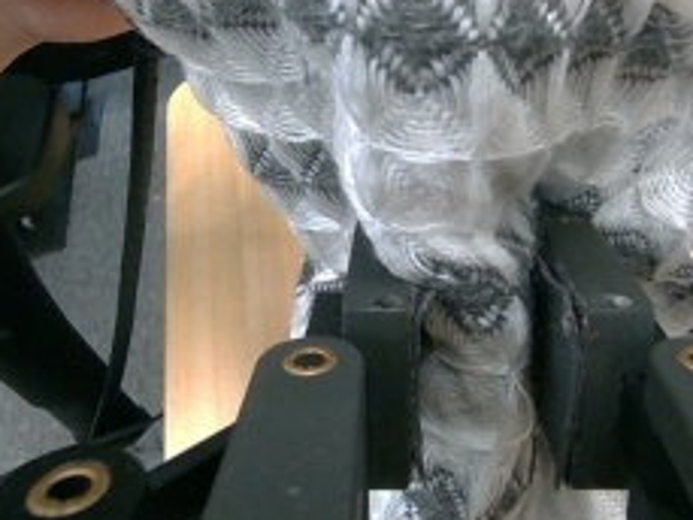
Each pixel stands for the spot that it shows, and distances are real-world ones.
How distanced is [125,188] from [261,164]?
133.9 cm

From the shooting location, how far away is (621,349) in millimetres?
73

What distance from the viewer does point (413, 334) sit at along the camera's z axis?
78 millimetres

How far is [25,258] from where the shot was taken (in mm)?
399

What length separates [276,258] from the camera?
366 mm

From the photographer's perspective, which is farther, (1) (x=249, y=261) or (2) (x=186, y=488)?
(1) (x=249, y=261)

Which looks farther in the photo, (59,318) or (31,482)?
(59,318)

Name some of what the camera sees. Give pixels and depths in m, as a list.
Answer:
- white patterned cloth [534,28]: 0.065 m

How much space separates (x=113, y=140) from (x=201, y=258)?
115.5cm

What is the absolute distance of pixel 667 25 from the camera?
0.230 feet

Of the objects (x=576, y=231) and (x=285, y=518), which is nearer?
(x=285, y=518)

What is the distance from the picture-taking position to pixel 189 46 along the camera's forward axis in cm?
8.4

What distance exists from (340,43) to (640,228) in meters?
0.050

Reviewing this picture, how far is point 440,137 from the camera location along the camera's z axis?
0.072 m

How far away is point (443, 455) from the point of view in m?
0.091

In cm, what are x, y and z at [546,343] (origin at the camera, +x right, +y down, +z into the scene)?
(2.6, 1.1, 8.4)

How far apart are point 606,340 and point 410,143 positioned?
32mm

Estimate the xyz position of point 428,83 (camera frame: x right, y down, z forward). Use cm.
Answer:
(0.9, -1.9, 6.8)
